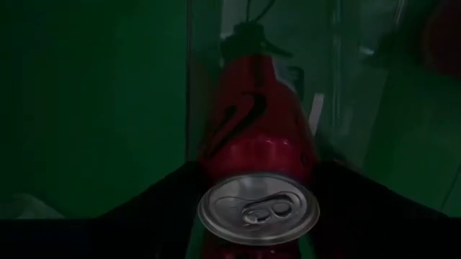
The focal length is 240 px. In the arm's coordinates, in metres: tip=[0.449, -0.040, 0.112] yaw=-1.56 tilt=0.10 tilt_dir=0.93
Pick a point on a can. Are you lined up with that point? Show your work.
Can: pixel (260, 211)
Going straight down, the gripper lands at: (254, 171)
Gap right in the image: about 0.003 m
Gap up in the image: about -0.012 m
Image right, in the arm's axes = (cos(yaw), sin(yaw)) = (cos(-1.56), sin(-1.56)) = (0.011, -1.000)
Image up, in the arm's axes = (-sin(yaw), cos(yaw)) = (1.000, 0.011)
Move = gap right * image right + gap up * image up = 0.003 * (0.011, -1.000) + (-0.012) * (1.000, 0.011) = (-0.012, -0.003) m
Target = tip + move = (0.449, -0.040) + (-0.012, -0.003) = (0.437, -0.043) m
Distance to move = sqrt((-0.012)^2 + (-0.003)^2) = 0.012 m
Lined up (within 0.02 m)? 0.012 < 0.02, so yes
